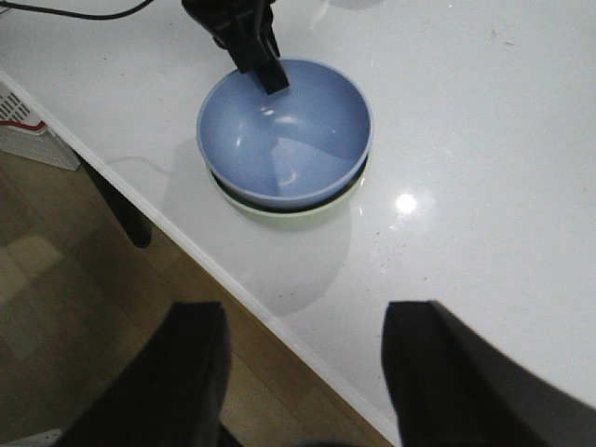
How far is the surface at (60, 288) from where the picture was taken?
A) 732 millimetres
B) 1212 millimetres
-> B
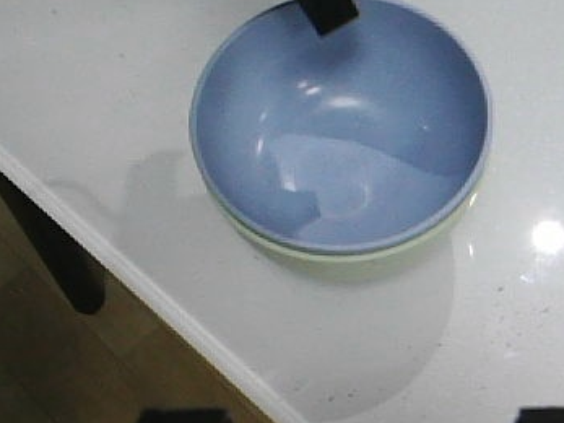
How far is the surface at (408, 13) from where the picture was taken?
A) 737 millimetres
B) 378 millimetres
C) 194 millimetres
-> B
